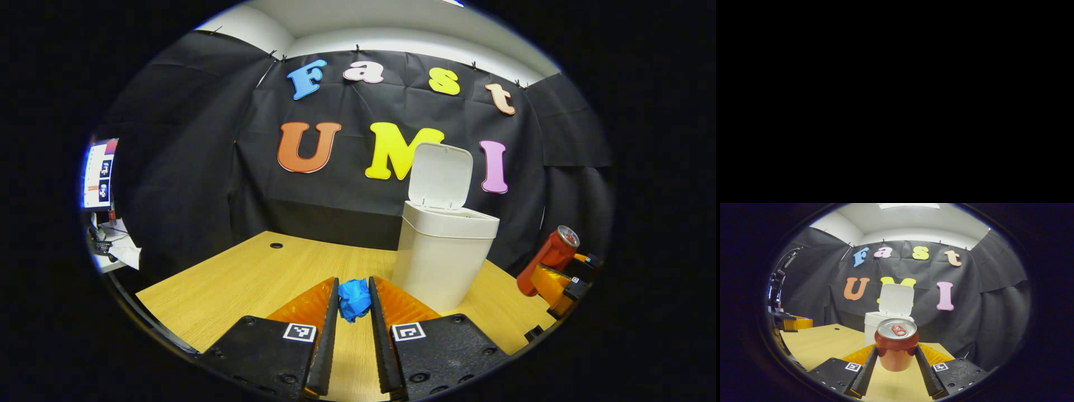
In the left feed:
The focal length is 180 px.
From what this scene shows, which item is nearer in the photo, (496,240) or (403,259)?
(403,259)

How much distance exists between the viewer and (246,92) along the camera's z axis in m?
0.621

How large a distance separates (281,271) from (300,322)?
45.0cm

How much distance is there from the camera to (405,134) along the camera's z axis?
72.2 cm

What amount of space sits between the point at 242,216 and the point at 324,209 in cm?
42.8

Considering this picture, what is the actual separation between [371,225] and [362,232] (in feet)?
0.166

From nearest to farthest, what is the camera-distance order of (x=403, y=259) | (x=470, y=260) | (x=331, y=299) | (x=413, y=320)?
(x=413, y=320)
(x=331, y=299)
(x=470, y=260)
(x=403, y=259)

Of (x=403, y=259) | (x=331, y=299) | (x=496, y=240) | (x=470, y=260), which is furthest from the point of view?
(x=496, y=240)

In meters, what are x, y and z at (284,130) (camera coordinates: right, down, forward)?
(-0.340, -0.399, 0.734)

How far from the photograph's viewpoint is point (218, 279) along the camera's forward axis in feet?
1.044

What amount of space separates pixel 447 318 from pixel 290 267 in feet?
1.673

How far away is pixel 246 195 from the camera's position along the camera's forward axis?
749mm

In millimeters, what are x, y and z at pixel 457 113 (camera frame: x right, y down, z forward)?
(503, -519, 672)

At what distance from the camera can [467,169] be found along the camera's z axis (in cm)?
42.4

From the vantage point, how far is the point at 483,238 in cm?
26.3

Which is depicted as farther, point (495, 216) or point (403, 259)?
point (495, 216)

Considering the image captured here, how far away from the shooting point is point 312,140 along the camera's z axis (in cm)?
75.0

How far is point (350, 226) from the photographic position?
0.775m

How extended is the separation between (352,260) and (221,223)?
2.147 feet

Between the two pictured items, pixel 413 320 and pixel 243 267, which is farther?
pixel 243 267

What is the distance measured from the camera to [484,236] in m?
0.262

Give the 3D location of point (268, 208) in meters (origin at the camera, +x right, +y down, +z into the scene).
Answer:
(-0.405, 0.017, 0.760)

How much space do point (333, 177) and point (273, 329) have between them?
73.7 cm
